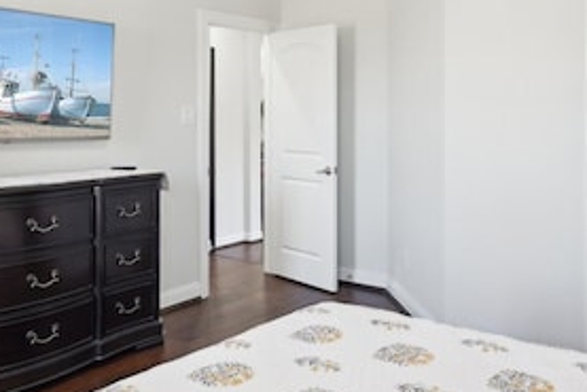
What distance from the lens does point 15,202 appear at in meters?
2.97

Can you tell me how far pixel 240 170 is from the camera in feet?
20.6

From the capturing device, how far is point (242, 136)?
630 cm

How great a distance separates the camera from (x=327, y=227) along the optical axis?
4.68 metres

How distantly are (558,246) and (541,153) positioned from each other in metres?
0.46

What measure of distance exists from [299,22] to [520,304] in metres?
2.80

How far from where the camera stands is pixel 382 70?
4507 mm

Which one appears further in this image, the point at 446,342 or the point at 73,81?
the point at 73,81

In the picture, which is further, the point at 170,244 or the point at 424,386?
the point at 170,244

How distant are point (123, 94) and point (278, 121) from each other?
4.54 ft

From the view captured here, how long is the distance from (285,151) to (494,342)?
3.19 metres

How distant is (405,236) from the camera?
14.0 feet

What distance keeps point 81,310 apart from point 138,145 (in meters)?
1.15

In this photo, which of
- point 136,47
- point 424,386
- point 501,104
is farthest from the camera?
point 136,47

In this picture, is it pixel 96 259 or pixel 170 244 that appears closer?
pixel 96 259

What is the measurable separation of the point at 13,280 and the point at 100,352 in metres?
0.66

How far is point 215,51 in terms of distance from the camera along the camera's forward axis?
19.4 feet

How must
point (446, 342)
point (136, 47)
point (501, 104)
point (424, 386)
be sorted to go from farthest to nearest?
point (136, 47), point (501, 104), point (446, 342), point (424, 386)

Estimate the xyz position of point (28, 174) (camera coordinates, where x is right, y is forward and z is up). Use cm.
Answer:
(-142, 347, 14)

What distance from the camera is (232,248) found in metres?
6.20

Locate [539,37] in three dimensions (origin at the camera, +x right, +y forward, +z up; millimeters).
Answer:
(1229, 2971, 796)

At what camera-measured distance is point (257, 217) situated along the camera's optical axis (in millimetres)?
6536

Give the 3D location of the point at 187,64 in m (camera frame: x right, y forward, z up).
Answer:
(-0.73, 4.27, 0.92)
